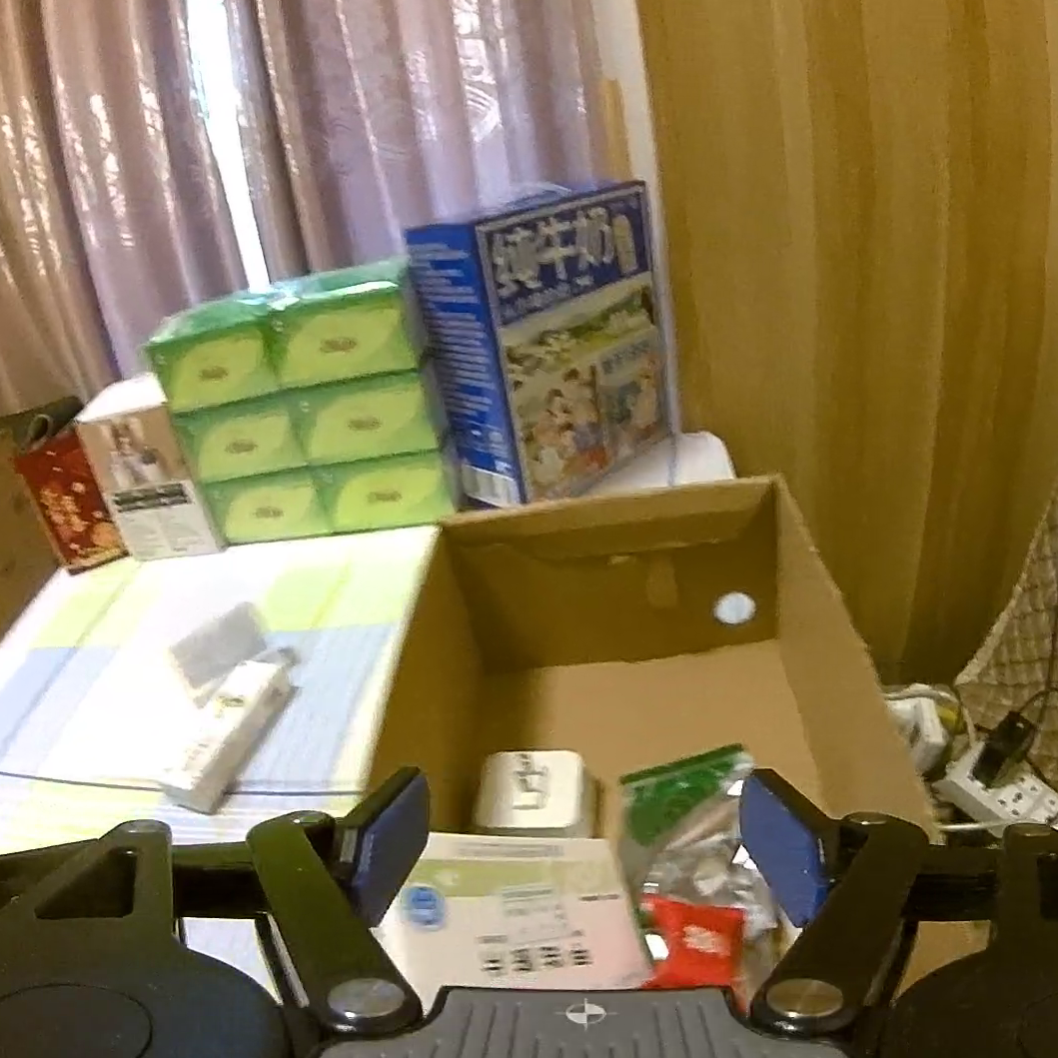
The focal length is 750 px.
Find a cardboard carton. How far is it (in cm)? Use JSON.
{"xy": [633, 631], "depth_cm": 50.9}
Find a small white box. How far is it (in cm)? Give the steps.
Pixel: (538, 794)
Endpoints: (480, 789), (595, 795)
Size in pixels = sqrt((595 - 480)^2 + (795 - 789)^2) = 115 px
True size: about 6.4 cm
Depth = focal length * true size / size in pixels = 750 * 6.4 / 115 = 41.7 cm
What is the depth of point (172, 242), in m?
1.373
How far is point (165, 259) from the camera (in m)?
1.398
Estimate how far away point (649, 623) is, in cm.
50.6
